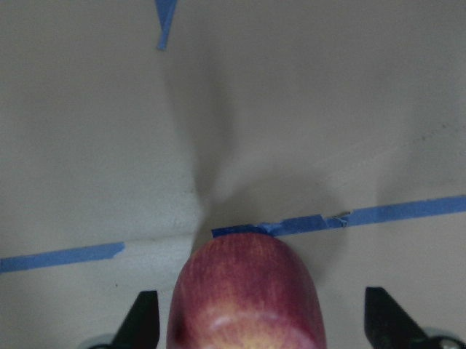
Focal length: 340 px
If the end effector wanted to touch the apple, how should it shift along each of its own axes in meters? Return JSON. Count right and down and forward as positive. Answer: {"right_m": -0.01, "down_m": -0.01, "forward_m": -0.02}
